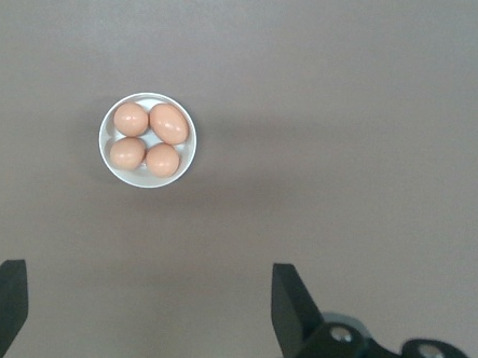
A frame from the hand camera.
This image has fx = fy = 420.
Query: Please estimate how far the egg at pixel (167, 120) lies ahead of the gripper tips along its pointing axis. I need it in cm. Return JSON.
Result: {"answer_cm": 34.9}
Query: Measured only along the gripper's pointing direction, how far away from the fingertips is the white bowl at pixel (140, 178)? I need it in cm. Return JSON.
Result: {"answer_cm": 35.8}
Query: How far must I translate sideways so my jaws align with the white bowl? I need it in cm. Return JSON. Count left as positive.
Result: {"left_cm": 3.6}
